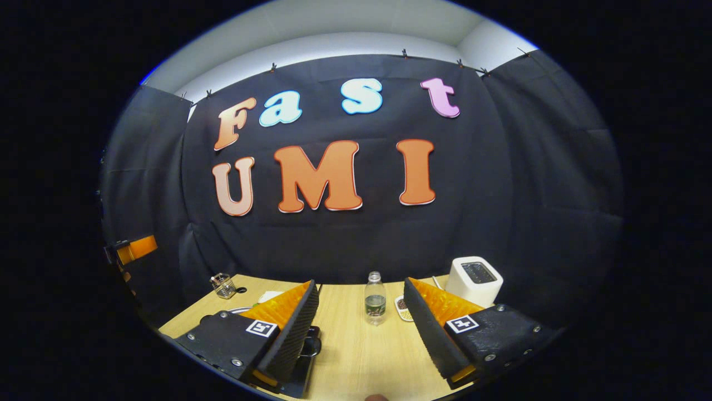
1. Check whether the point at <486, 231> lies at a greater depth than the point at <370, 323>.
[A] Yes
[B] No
[A]
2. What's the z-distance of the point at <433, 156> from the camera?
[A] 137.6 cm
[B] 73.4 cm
[B]
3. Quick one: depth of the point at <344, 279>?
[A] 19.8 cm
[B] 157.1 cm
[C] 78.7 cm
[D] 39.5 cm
[C]
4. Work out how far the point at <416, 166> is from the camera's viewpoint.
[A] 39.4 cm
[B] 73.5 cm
[B]
